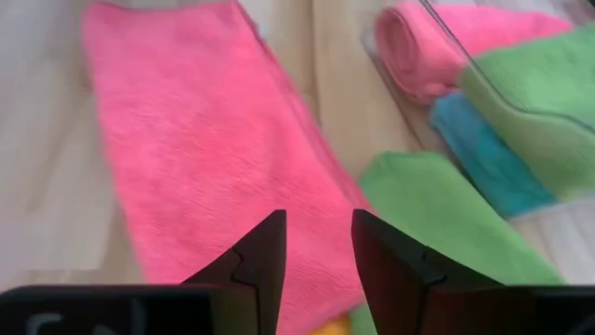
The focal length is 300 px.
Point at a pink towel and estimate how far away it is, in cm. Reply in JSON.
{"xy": [219, 156], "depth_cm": 22.2}
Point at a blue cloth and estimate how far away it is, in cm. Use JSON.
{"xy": [513, 191], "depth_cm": 20.1}
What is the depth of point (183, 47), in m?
0.27
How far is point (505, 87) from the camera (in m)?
0.18
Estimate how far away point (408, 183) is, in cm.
20.4
